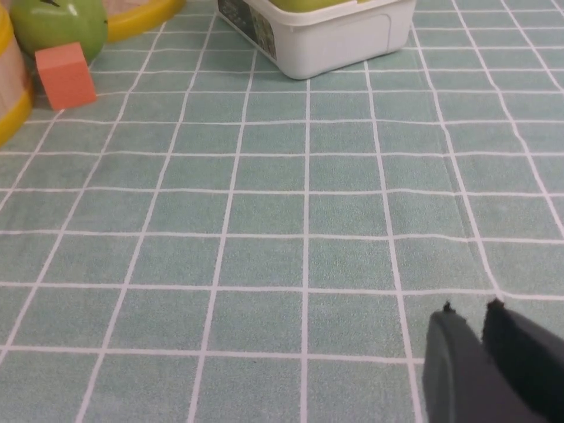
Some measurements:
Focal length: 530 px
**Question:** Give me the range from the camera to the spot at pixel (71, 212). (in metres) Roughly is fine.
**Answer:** 0.33 m

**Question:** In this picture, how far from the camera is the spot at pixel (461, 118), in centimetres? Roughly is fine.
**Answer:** 39 cm

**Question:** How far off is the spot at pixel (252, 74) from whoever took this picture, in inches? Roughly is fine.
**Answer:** 18 in

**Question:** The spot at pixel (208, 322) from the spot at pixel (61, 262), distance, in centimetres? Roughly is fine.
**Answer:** 10 cm

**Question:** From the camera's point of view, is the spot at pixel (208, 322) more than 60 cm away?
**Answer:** no

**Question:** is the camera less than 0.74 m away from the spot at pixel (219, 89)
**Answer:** yes

